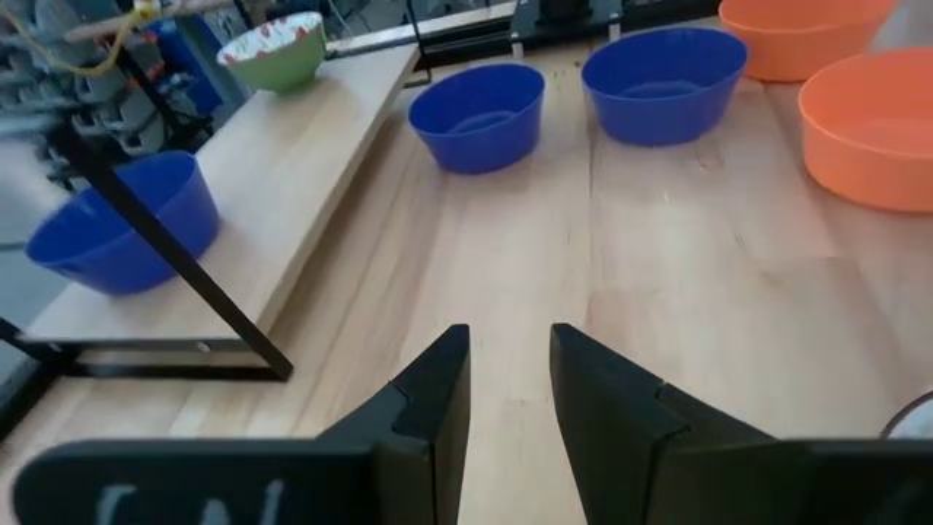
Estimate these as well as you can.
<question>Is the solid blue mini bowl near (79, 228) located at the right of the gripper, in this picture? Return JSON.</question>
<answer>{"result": false}</answer>
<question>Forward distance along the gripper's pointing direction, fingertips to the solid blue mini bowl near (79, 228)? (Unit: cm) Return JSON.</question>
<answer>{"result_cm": 23.8}</answer>
